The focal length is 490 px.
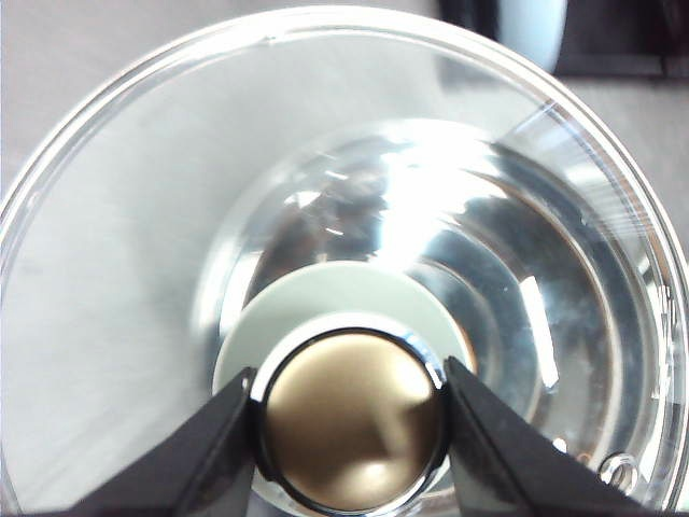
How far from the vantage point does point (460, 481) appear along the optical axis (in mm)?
106

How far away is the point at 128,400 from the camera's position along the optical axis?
0.383 metres

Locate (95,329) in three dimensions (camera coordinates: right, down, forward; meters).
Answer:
(-0.199, 0.054, 0.372)

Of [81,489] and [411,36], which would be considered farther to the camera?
[81,489]

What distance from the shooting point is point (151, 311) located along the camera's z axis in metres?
0.399

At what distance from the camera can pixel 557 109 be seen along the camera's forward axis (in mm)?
174

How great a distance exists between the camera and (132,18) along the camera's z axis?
1.430 feet

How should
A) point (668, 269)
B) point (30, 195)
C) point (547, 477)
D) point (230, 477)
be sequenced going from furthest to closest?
point (668, 269), point (30, 195), point (230, 477), point (547, 477)

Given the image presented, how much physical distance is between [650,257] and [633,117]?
1.091 feet

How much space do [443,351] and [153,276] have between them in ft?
1.078

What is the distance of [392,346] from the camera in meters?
0.108

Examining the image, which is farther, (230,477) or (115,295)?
(115,295)

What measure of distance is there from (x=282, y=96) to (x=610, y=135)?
30.8 cm

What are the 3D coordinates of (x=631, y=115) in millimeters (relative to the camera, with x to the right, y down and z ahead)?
(248, -129, 446)

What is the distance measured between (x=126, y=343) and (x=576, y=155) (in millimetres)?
349

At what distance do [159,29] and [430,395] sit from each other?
17.48 inches

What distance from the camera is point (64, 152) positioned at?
5.96 inches

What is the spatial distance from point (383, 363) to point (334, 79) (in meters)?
0.375

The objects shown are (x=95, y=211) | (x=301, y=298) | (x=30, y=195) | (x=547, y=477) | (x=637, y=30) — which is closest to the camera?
(x=547, y=477)

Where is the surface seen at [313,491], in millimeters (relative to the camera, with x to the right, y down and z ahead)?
(-9, 49, 103)

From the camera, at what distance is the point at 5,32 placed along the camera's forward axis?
1.399 ft

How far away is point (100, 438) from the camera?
0.350m

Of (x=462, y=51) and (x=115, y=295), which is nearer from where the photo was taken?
(x=462, y=51)
